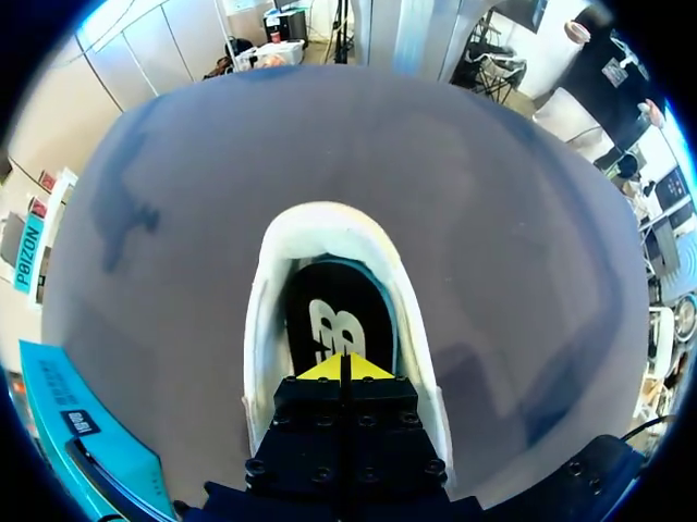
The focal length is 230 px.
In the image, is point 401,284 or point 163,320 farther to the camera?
point 163,320

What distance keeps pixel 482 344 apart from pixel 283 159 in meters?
0.273

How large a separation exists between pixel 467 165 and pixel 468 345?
19.9 cm

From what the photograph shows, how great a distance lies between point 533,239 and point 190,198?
403 mm

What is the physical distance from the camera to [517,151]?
0.242m

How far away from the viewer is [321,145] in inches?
9.12

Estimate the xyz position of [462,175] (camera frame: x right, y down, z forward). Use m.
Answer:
(0.131, -0.103, 0.223)

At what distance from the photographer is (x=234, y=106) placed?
0.263 meters

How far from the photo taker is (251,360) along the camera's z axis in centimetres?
9.4

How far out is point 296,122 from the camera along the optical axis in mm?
244

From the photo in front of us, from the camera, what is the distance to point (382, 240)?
8.1 cm

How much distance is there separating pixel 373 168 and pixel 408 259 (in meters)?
0.103

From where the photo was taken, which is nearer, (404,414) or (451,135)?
(404,414)

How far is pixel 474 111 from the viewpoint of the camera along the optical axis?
26.2cm

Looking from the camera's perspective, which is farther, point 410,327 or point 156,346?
point 156,346

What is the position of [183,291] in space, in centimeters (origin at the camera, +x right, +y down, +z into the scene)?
(-16.2, 2.5, 18.6)

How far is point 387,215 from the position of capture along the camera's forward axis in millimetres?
207
